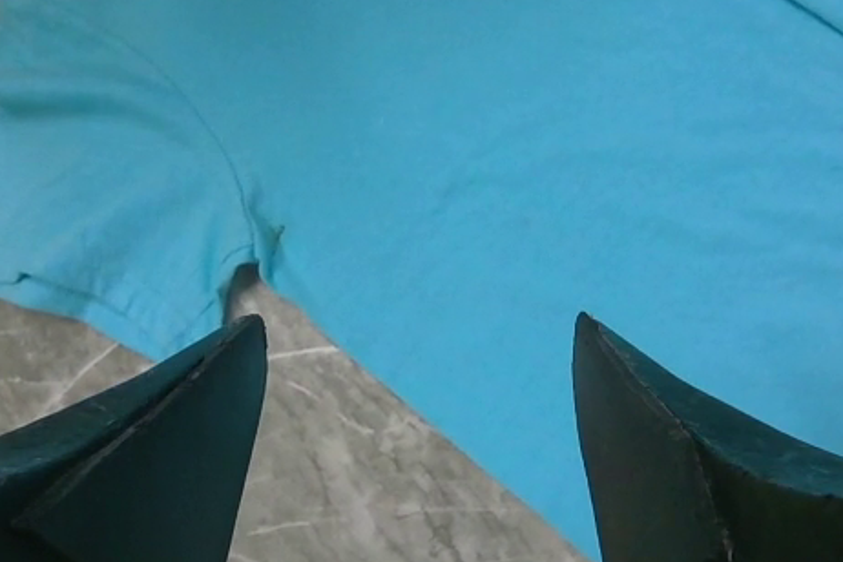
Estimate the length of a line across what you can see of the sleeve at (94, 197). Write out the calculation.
Physical size ≈ 13.1 cm
Edge pixels: (42, 311), (154, 70)
Size in the image = sqrt((154 - 42)^2 + (311 - 70)^2) = 266 px
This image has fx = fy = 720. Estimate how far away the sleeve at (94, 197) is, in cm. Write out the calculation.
Distance from the camera = focal length * physical size / size in the image = 720 * 13.1 / 266 = 35.5 cm
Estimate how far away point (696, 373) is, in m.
0.290
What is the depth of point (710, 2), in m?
0.303
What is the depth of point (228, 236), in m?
0.339
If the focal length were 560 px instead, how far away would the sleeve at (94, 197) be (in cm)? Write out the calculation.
Distance from the camera = focal length * physical size / size in the image = 560 * 13.1 / 266 = 27.6 cm
